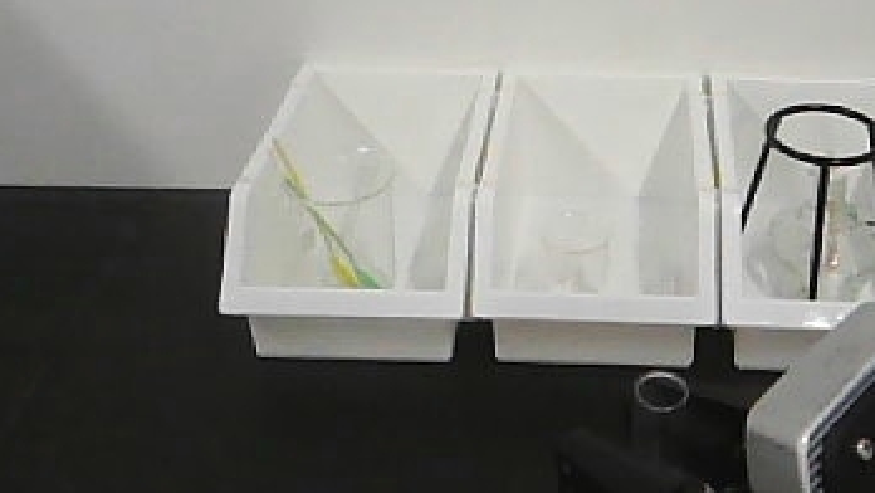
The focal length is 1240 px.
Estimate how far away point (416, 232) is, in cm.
94.8
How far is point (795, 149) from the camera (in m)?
0.954
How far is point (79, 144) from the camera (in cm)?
101.1
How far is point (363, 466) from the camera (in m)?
0.739
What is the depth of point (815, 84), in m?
0.941
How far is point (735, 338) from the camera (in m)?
0.793
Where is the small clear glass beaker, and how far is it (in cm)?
(577, 242), 92.7 cm
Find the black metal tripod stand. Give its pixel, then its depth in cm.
(856, 154), 95.1 cm
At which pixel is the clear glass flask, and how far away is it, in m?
(846, 270), 0.882 m
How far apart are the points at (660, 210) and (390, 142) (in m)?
0.219
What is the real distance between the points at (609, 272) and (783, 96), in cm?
19.0
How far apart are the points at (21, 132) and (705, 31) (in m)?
0.562
